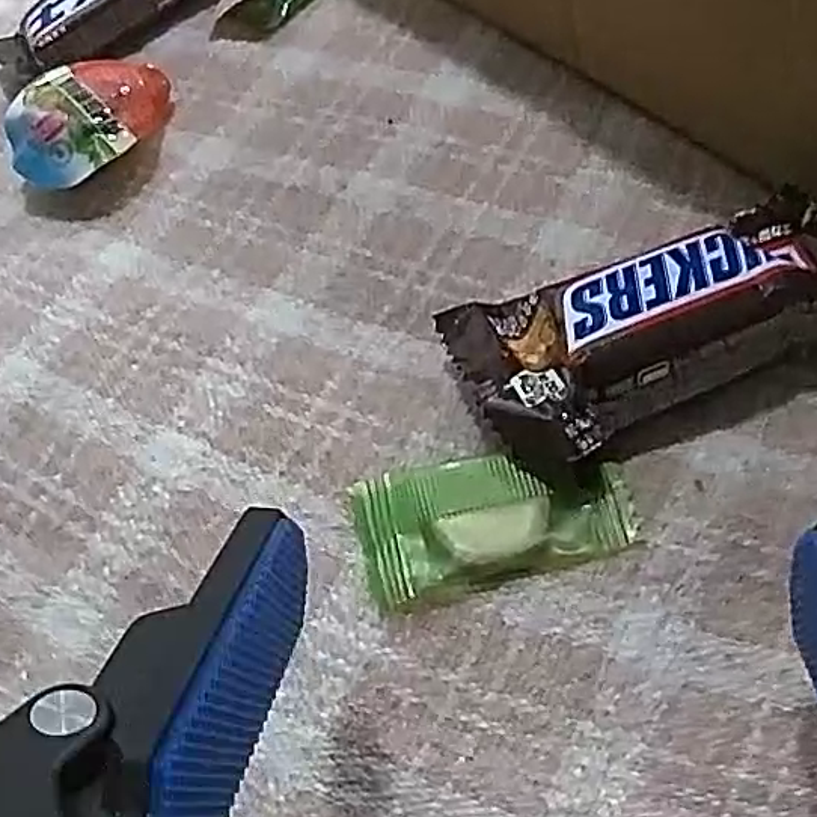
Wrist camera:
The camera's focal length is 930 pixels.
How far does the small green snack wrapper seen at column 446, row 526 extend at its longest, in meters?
roughly 0.047 meters
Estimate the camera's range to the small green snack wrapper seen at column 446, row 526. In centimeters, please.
roughly 15.4 centimeters
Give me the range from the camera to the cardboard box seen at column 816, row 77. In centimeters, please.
roughly 17.0 centimeters
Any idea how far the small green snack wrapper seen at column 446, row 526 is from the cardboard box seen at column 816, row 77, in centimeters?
roughly 10.8 centimeters
